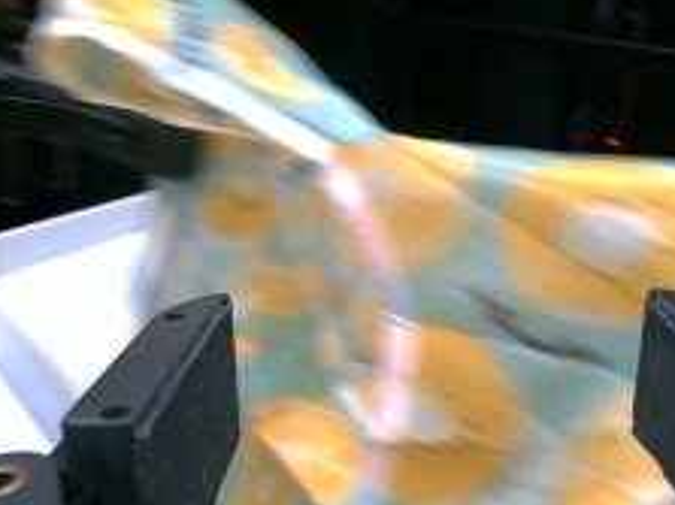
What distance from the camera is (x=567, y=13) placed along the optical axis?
4.842ft

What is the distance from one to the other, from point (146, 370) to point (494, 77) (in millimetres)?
1678

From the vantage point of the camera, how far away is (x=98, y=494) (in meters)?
0.069

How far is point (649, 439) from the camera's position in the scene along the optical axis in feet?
0.318

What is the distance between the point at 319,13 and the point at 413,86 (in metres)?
0.278

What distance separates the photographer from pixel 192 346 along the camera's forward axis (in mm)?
85

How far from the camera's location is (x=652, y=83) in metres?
1.923

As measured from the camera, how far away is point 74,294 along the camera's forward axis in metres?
0.554

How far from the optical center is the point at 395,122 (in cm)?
165.4

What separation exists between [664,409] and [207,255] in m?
0.161

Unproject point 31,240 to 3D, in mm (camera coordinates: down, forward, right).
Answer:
(-10, 597, -267)

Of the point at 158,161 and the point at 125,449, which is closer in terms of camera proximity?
the point at 125,449

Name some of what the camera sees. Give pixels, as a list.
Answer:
- bag [531, 303]

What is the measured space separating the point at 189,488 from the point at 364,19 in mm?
1547

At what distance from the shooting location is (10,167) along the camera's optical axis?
24.4 centimetres

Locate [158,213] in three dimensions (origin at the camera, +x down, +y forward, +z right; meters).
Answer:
(-0.013, 0.237, -0.062)
